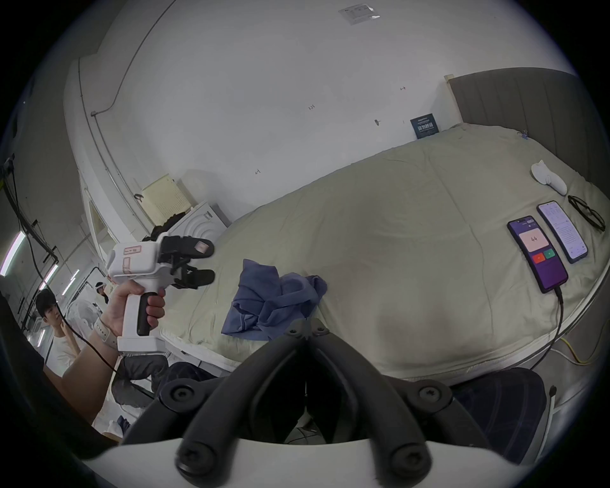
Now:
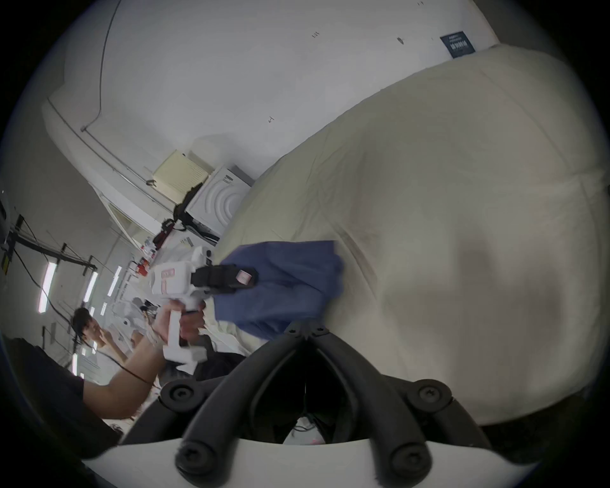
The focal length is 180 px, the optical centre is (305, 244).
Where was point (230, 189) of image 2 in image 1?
[209, 225]
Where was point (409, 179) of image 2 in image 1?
[347, 236]
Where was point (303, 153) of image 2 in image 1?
[279, 207]
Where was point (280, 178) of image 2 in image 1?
[257, 225]
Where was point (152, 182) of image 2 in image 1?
[139, 197]
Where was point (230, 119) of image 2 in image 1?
[223, 162]
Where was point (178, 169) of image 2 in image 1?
[165, 193]
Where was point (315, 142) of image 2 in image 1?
[290, 200]
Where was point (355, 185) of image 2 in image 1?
[313, 238]
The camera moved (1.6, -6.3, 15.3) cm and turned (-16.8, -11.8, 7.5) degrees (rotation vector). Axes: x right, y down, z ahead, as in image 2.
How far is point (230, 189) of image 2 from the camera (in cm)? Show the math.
Same point in image 1: (209, 225)
Lens distortion: too large to triangulate
Depth ~ 140.8 cm
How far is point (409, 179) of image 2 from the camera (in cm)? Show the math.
Same point in image 1: (347, 236)
Lens distortion: too large to triangulate
Depth ~ 25.3 cm
